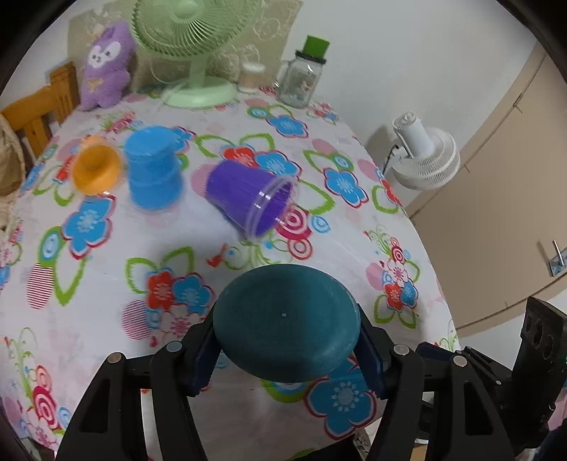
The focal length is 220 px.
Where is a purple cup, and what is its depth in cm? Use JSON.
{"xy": [252, 197], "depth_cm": 18.2}
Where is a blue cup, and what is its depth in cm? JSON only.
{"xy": [154, 172], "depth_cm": 17.3}
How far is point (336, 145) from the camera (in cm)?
39.7
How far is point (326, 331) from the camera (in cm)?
7.8
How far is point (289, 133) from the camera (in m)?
0.367
